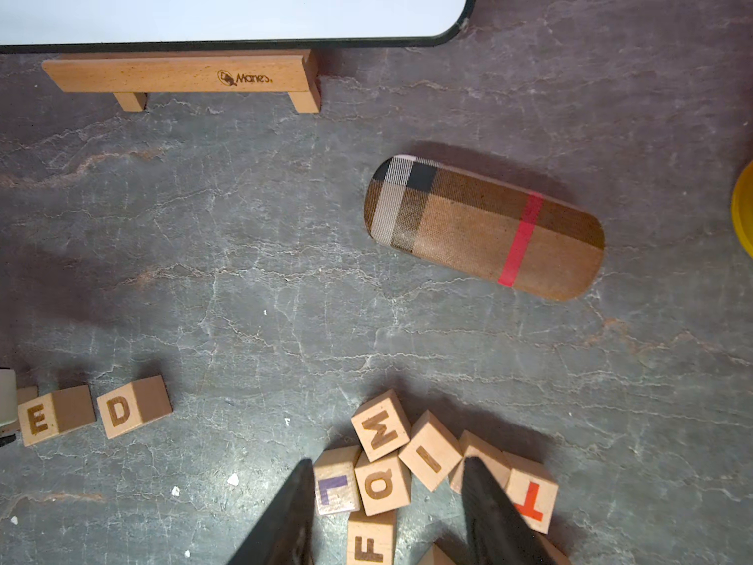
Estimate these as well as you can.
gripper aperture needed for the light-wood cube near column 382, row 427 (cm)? about 3.3cm
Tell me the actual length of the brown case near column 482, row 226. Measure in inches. about 6.3in
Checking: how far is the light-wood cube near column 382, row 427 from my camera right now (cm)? about 22.2cm
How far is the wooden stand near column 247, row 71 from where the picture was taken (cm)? about 22.4cm
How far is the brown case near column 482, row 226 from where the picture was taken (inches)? about 8.6in
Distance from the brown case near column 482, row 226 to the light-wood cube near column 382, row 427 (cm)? about 13.9cm
